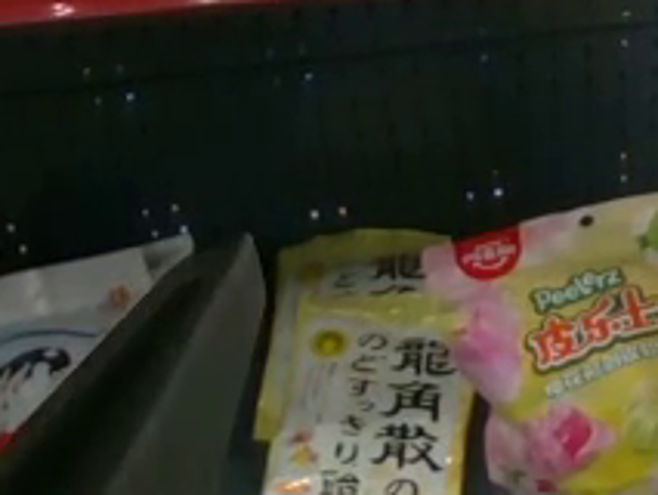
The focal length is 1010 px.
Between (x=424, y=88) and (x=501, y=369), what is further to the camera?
(x=424, y=88)

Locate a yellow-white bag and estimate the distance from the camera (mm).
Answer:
(372,385), 686 mm

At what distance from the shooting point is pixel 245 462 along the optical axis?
686mm

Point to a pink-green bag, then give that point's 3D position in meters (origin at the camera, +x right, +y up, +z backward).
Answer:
(597, 344), at (0.149, -0.054, -0.549)

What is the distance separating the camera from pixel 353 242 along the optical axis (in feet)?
2.651

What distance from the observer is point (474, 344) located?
1.795 feet

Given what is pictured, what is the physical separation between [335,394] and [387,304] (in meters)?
0.083

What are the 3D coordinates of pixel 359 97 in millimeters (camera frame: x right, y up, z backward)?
(26, 106, -752)

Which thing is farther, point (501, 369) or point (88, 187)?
point (88, 187)

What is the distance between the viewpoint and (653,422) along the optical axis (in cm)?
57.6

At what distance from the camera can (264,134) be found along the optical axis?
2.552ft

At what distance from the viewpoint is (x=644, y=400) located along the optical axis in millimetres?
568

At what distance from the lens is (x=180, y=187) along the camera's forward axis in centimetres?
81.0

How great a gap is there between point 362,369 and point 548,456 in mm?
160

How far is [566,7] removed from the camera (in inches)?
27.61

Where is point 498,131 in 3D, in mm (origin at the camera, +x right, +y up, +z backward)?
(129, 87, -766)

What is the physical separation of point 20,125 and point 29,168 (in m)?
0.036

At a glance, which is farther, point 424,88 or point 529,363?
point 424,88

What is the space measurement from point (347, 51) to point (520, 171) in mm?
164
